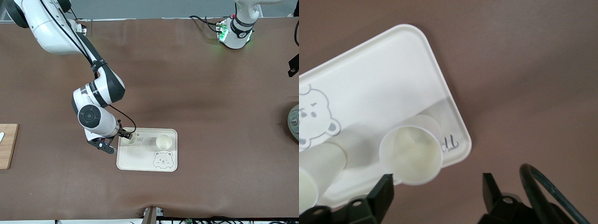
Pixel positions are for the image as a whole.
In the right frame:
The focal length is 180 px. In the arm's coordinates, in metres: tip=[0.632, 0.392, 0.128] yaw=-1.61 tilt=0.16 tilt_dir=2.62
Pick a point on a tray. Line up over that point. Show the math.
Tray: at (369, 88)
Going straight down, the gripper lands at: (443, 151)
Error right in the image: about -0.119 m
Error up in the image: about 0.065 m
Image right, in the arm's axes = (cos(yaw), sin(yaw)) = (cos(-1.61), sin(-1.61)) = (-0.039, -0.999)
Image up, in the arm's axes = (-sin(yaw), cos(yaw)) = (0.999, -0.039)
Move = error right * image right + error up * image up = -0.119 * (-0.039, -0.999) + 0.065 * (0.999, -0.039) = (0.070, 0.116) m
Target = tip + move = (0.632, 0.392) + (0.070, 0.116) = (0.702, 0.508) m
Distance to move = sqrt(0.070^2 + 0.116^2) = 0.135 m
Lined up already (within 0.02 m)? 0.135 >= 0.02, so no
